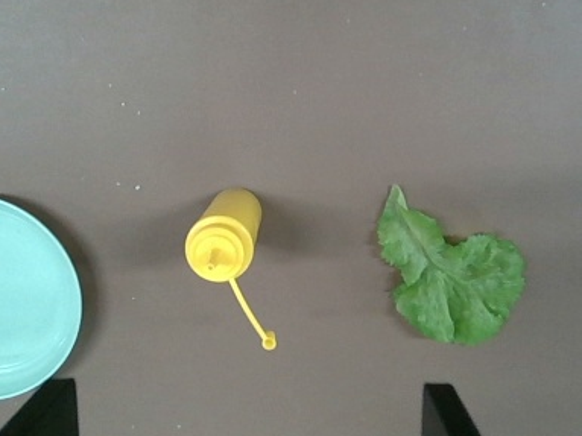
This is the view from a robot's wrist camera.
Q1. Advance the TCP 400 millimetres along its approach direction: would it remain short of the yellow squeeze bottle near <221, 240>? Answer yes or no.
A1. No.

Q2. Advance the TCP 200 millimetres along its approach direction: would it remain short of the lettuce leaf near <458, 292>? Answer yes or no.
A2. Yes.

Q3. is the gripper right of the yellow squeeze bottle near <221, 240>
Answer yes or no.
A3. Yes.

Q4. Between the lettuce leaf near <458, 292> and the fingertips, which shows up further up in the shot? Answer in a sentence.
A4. In the shot, the lettuce leaf near <458, 292> appears further up.

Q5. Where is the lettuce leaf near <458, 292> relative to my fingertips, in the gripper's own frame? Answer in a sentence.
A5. The gripper should go 6.6 inches right, 3.5 inches down and 14.9 inches forward.

